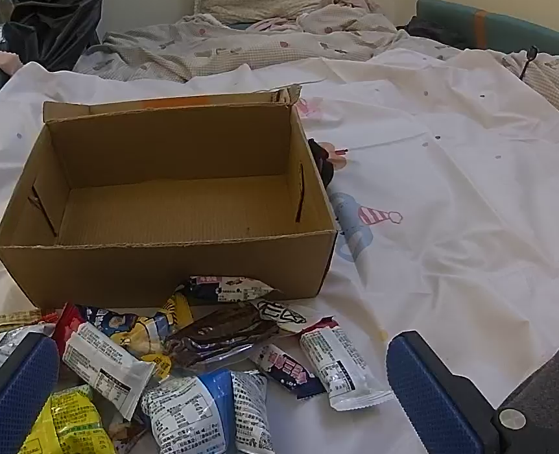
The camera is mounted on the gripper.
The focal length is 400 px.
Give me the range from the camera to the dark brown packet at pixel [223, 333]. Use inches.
~11.2in.
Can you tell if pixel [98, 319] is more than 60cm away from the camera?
No.
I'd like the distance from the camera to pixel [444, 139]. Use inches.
~24.5in.
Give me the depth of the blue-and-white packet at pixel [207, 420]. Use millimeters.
~199mm.
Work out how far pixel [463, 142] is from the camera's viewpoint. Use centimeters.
~61.3cm.
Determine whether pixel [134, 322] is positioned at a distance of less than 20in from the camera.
Yes.
